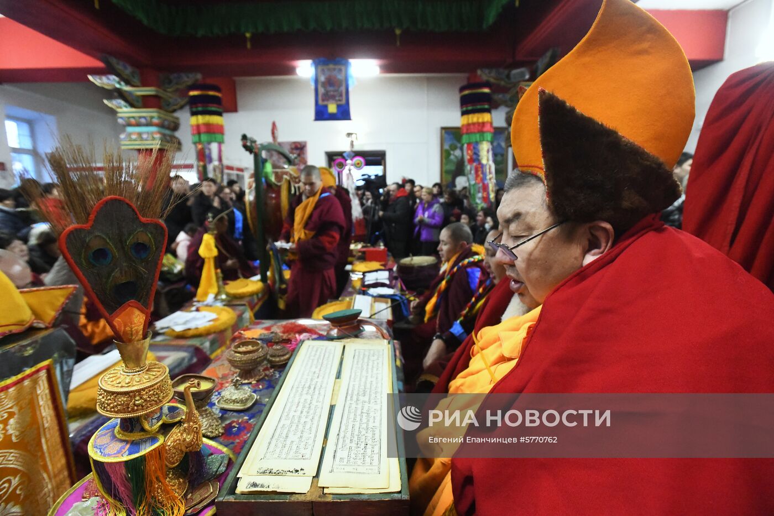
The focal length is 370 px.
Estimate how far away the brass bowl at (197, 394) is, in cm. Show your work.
Opposite edges: (172, 384), (217, 384)
True span ≈ 12.4 cm
Span in the image = 217 - 172 = 45 px
Distance = focal length · true span / span in the image = 370 · 12.4 / 45 = 102.0 cm
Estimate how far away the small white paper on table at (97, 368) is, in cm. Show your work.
Opposite edges: (70, 379), (118, 351)
True span ≈ 23.7 cm
Span in the image = √((118 - 70)² + (379 - 351)²) = 56 px
Distance = focal length · true span / span in the image = 370 · 23.7 / 56 = 156.6 cm
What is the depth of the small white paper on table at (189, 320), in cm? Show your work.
Opposite edges: (155, 326), (216, 313)
True span ≈ 37.2 cm
Span in the image = √((216 - 155)² + (326 - 313)²) = 62 px
Distance = focal length · true span / span in the image = 370 · 37.2 / 62 = 222.0 cm
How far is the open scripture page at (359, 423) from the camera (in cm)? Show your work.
Opposite edges: (357, 340), (354, 488)
True span ≈ 36.0 cm
Span in the image = √((357 - 354)² + (488 - 340)²) = 148 px
Distance = focal length · true span / span in the image = 370 · 36.0 / 148 = 90.0 cm
